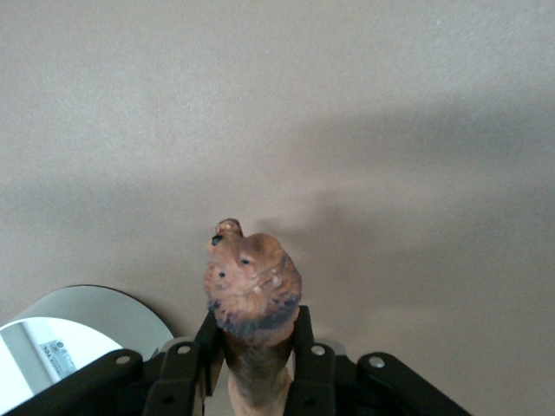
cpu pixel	Not in the image.
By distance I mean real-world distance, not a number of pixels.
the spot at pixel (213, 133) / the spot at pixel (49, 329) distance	15.2 centimeters.
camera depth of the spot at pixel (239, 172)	19.0 centimeters.
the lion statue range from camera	10.5 centimeters.
